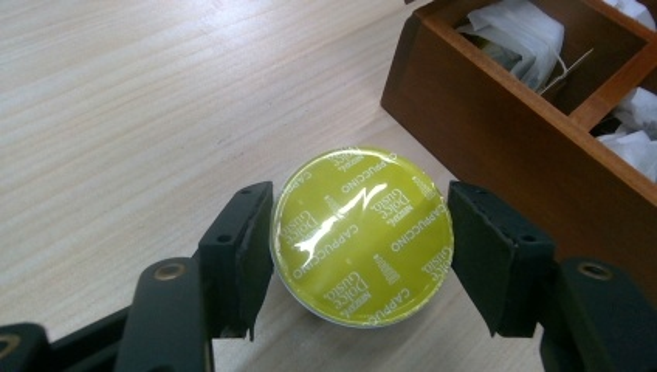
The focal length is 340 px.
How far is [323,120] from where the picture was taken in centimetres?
16.0

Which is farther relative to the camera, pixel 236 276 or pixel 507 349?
pixel 507 349

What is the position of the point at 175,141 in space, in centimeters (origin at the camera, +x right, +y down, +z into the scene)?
(-6.8, -2.0, 14.8)

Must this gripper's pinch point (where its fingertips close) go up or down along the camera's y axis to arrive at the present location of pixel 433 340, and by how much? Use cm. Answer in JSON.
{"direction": "down", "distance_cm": 4.9}

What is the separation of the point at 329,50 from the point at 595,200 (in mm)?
137

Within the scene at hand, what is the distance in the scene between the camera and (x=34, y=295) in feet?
0.39

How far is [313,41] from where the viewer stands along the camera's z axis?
182 millimetres

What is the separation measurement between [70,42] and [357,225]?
18.0cm

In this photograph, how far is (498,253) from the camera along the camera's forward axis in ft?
0.22

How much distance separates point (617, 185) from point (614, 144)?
0.086 ft

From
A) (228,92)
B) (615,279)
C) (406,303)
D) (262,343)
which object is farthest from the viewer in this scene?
(228,92)

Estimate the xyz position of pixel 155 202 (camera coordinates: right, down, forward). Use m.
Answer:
(-0.070, 0.006, 0.136)

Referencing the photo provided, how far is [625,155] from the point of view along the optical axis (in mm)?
112

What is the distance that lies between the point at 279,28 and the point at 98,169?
0.376ft

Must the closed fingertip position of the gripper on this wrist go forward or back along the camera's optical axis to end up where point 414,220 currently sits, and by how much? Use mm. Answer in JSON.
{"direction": "back", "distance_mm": 30}

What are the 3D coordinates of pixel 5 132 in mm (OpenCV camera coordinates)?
(-138, -23, 143)

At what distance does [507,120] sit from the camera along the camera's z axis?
4.49 inches

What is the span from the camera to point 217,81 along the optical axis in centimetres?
16.5

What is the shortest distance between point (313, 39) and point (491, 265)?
15.5 cm

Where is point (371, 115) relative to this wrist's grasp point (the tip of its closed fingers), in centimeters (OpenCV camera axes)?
(1.1, -4.2, 5.0)

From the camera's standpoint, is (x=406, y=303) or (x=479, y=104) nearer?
(x=406, y=303)

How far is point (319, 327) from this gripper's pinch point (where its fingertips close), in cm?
4.6

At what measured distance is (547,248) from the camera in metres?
0.06

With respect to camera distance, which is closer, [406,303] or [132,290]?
[406,303]

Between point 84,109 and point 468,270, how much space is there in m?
0.17

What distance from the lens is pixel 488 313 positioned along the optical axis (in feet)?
0.23

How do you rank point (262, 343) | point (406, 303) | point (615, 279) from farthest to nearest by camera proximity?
point (262, 343)
point (406, 303)
point (615, 279)
